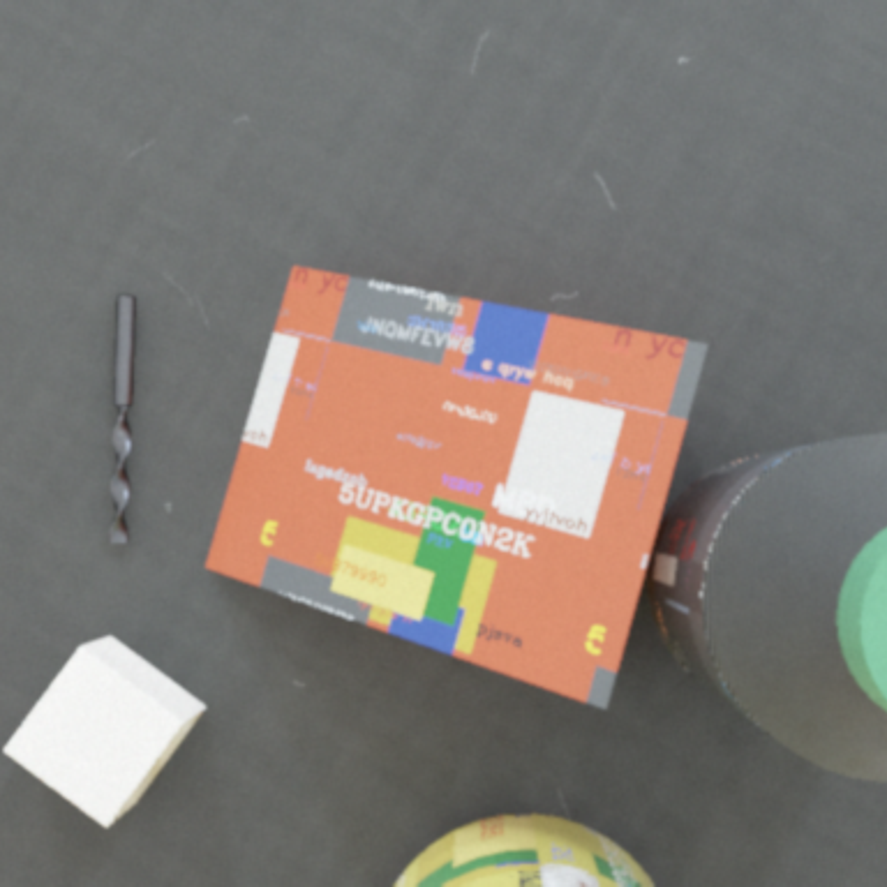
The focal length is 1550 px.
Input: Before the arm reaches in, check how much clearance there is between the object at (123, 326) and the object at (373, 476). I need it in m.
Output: 0.017
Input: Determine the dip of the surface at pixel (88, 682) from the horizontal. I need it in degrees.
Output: 0
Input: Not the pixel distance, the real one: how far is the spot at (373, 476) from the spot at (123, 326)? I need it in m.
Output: 0.067
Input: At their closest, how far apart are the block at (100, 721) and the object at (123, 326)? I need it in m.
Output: 0.021
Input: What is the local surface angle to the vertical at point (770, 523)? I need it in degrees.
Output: 27
